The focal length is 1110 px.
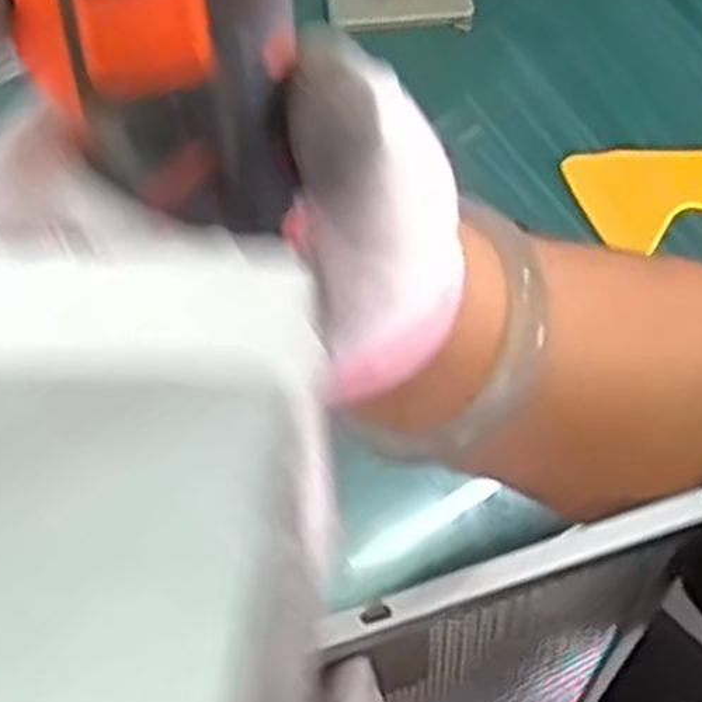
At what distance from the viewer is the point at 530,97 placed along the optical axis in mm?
959

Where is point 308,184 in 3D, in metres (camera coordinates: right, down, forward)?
(-0.007, -0.027, 0.177)

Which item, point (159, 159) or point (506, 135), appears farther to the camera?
point (506, 135)

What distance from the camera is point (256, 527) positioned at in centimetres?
9.7

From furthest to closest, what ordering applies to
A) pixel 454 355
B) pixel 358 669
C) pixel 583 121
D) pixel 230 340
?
pixel 583 121, pixel 358 669, pixel 454 355, pixel 230 340

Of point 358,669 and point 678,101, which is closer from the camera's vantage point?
point 358,669

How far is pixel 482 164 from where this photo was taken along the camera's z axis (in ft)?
3.40

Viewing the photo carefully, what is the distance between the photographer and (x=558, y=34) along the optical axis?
0.91 m

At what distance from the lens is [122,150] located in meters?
0.17

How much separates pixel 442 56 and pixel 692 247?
1.020 feet

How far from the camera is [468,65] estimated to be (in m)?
1.00

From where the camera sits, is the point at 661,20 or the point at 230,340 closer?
the point at 230,340

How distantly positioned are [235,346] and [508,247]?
0.666ft

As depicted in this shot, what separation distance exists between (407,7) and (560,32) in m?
0.28

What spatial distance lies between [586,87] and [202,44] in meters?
0.80

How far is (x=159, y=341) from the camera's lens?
10.8 centimetres

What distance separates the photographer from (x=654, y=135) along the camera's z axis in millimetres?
858

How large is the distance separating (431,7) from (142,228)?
0.53 meters

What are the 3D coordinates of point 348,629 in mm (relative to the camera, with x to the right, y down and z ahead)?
(-1, 84, 339)

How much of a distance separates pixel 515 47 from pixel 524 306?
701mm

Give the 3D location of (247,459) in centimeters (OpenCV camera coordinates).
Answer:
(-0.9, 1.0, 10.0)

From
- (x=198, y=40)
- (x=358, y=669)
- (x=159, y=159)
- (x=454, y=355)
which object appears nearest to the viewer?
(x=198, y=40)

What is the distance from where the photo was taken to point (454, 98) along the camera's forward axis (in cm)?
102.7
